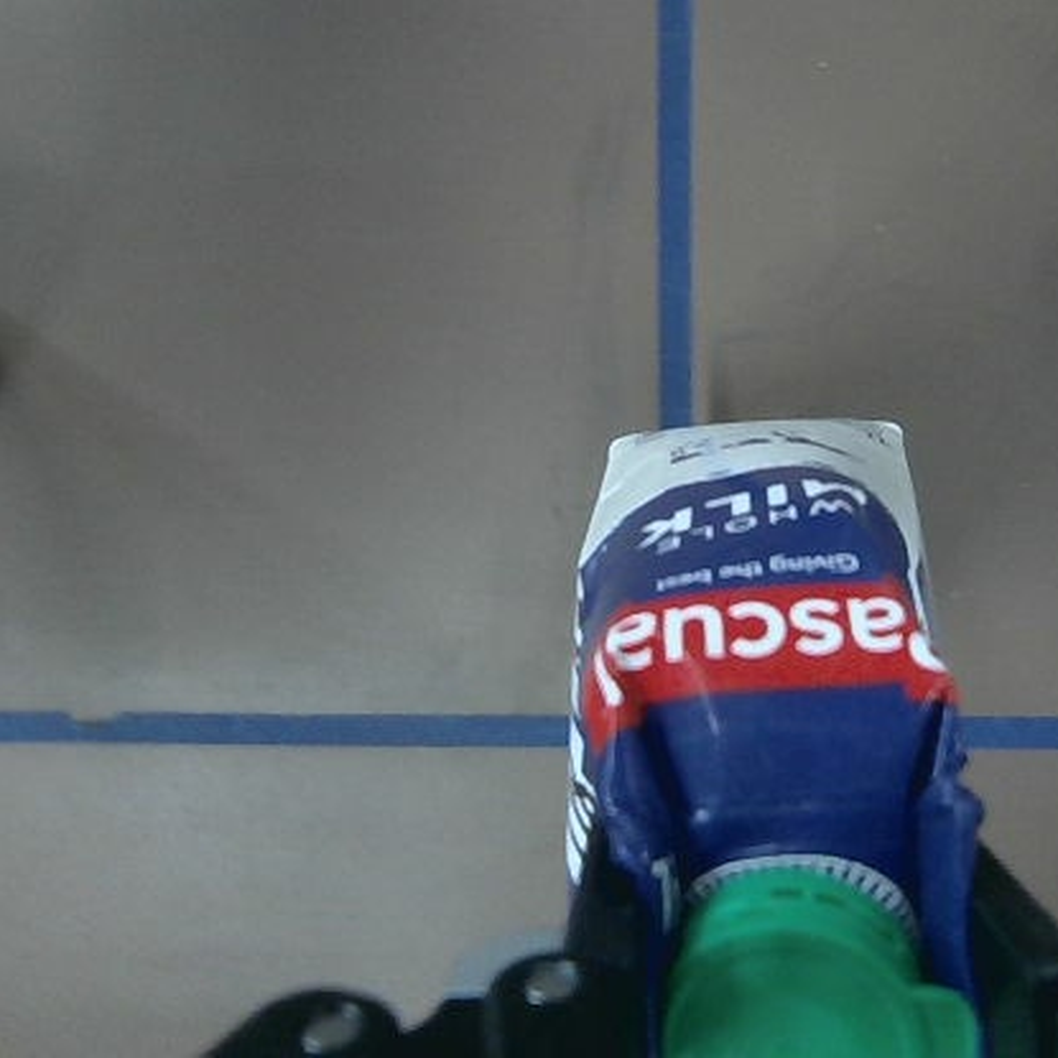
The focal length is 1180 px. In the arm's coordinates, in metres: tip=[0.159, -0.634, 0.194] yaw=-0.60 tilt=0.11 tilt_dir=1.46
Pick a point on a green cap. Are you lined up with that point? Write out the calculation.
Green cap: at (791, 957)
Where the gripper would land: (781, 876)
Gap right in the picture ~ 0.001 m
Gap up in the picture ~ 0.004 m
Picture right, in the arm's axes = (cos(yaw), sin(yaw)) = (cos(-0.60), sin(-0.60)) = (0.825, -0.565)
Picture up, in the arm's axes = (-sin(yaw), cos(yaw)) = (0.565, 0.825)
Move = gap right * picture right + gap up * picture up = 0.001 * (0.825, -0.565) + 0.004 * (0.565, 0.825) = (0.003, 0.003) m
Target = tip + move = (0.159, -0.634) + (0.003, 0.003) = (0.162, -0.631) m
Length of the move = sqrt(0.003**2 + 0.003**2) = 0.004 m
Lined up (within 0.02 m)? 0.004 < 0.02, so yes
